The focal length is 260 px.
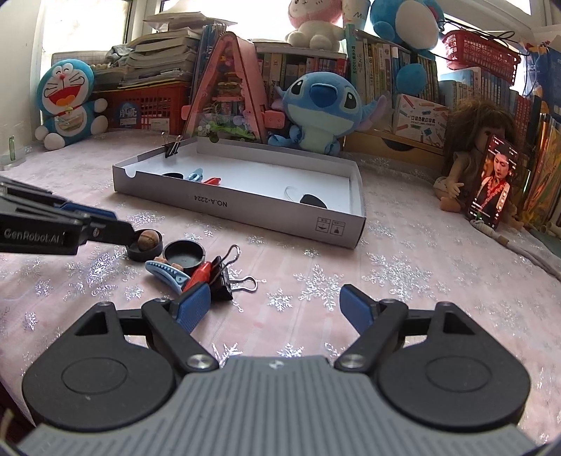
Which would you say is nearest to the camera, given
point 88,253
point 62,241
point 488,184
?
point 62,241

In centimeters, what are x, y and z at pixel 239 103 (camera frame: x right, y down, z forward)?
(-7.1, -22.9, 46.0)

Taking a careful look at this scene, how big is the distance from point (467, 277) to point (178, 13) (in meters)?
0.78

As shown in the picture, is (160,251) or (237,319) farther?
(160,251)

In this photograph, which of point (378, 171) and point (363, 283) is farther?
point (378, 171)

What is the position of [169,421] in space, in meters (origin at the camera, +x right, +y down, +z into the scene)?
(-0.020, 0.037, 0.036)

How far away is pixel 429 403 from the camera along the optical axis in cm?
3.7

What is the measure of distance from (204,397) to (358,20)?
2.322 ft

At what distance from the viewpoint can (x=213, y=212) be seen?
0.27 meters

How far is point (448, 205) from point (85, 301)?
1.651 ft

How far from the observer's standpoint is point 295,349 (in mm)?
146

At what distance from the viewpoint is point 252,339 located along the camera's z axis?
0.15 metres

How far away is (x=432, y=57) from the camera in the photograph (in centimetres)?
47.9

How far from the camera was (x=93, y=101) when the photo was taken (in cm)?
53.6

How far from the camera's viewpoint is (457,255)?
0.849 ft

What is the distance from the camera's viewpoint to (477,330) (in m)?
0.06

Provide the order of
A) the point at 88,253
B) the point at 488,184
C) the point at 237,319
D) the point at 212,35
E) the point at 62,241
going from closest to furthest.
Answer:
the point at 62,241 → the point at 237,319 → the point at 88,253 → the point at 488,184 → the point at 212,35

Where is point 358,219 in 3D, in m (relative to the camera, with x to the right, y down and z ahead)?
(0.074, -0.003, 0.232)

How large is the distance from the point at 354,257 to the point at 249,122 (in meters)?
0.34

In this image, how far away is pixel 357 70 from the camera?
0.51 metres

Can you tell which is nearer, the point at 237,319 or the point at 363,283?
the point at 237,319

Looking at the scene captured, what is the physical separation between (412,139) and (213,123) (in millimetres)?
422

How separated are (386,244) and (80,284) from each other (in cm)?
28.9
